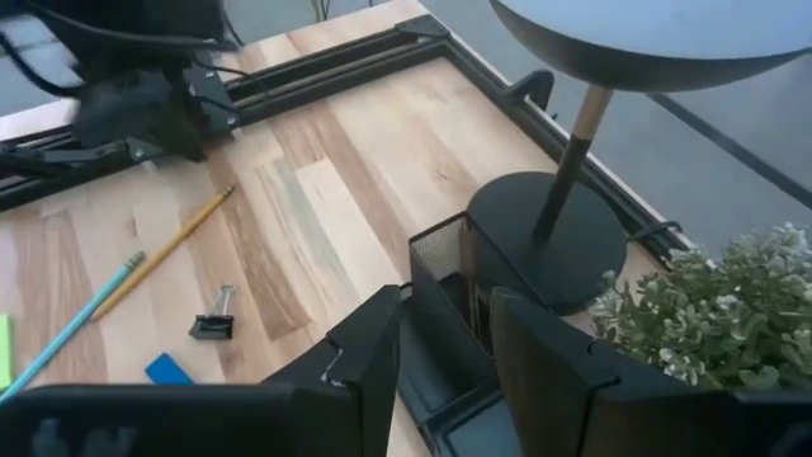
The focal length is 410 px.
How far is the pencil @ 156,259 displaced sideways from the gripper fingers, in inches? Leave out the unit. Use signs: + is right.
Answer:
-10.3
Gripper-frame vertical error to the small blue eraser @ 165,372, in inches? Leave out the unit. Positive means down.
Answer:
7.0
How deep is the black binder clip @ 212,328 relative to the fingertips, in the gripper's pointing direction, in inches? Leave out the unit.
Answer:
8.3
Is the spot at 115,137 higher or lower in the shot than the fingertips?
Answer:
higher
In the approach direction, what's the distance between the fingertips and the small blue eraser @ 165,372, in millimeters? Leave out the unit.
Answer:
184
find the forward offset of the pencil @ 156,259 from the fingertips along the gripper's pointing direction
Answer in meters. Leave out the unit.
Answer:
0.278
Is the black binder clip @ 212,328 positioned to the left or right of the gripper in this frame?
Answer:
left
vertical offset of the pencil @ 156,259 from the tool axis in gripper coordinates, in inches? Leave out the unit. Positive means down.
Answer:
4.6
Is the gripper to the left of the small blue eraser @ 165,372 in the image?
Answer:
no
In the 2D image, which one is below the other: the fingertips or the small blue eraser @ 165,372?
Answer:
the small blue eraser @ 165,372
